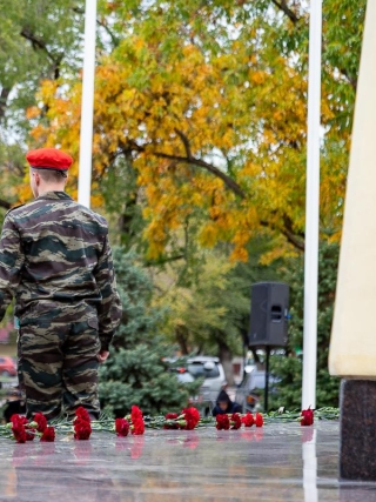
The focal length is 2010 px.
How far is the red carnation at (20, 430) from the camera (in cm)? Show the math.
Opposite edges: (21, 414), (21, 443)
Actual span ≈ 14.6 cm
Span in the image = 443 − 414 = 29 px
Depth = focal length × actual span ÷ span in the image = 2010 × 14.6 ÷ 29 = 1011.9 cm
